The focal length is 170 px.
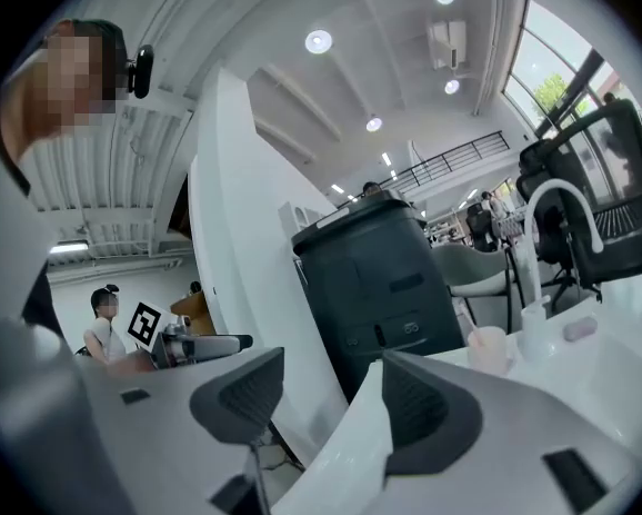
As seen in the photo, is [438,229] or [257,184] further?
[438,229]

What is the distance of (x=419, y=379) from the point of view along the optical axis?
5.9 cm

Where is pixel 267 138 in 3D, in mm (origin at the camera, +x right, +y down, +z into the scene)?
(-1599, -3457, 4265)

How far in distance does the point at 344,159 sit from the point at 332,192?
1.32 metres

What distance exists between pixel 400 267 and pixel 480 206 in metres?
2.77

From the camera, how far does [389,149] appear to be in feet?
16.46

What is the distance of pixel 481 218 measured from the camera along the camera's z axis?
193.5cm

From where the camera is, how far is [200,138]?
0.65 metres

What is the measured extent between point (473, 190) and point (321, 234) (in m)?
6.69

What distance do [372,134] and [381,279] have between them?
233.69 inches

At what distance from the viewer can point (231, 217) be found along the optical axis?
501 millimetres

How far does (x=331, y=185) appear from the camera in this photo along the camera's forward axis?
616.9 cm

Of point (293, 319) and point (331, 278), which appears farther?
point (331, 278)

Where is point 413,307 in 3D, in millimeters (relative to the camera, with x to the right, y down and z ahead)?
(312, 168, 501)

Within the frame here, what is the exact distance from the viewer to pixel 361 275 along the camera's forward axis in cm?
58.1

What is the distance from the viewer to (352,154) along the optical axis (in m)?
5.31

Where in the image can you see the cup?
(488, 344)

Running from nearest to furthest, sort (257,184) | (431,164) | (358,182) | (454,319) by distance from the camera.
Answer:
(454,319), (257,184), (431,164), (358,182)
